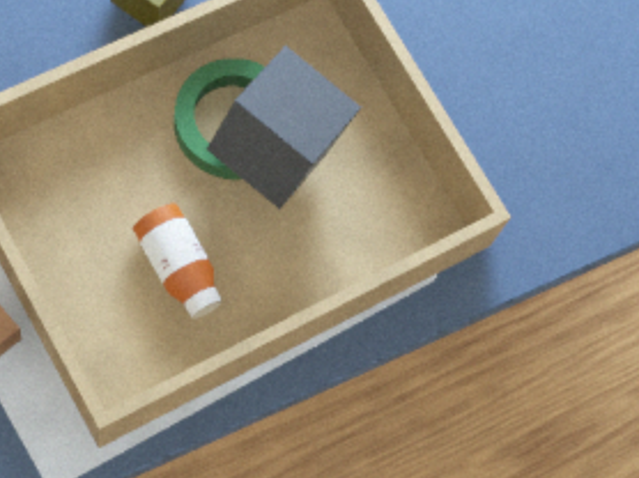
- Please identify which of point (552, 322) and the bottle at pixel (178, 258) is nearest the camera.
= bottle at pixel (178, 258)
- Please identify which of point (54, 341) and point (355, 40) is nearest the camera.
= point (54, 341)
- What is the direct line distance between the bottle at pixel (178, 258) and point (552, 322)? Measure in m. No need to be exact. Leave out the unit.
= 0.9
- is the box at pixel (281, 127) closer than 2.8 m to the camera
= Yes.
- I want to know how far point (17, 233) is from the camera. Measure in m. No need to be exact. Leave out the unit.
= 1.4
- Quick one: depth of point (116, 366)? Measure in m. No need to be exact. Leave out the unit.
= 1.4
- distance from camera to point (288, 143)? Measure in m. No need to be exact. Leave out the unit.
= 1.3
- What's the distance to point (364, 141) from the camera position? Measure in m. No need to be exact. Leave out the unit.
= 1.5
